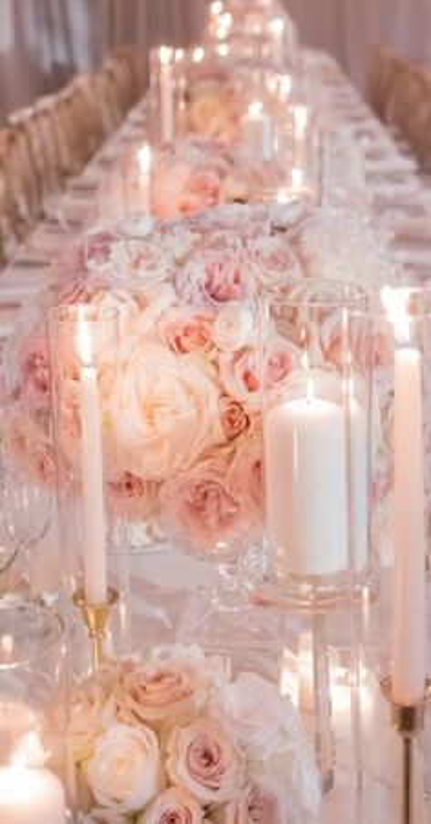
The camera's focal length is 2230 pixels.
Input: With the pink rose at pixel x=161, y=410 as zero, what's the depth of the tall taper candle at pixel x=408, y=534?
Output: -31 cm
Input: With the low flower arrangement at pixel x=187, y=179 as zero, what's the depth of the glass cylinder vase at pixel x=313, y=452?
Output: -159 cm
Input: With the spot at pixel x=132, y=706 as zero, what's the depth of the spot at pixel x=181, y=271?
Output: 40 cm
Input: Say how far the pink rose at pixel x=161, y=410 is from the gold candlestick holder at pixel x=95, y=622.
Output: 19 cm
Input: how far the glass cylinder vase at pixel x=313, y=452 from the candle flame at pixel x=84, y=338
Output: 20 cm
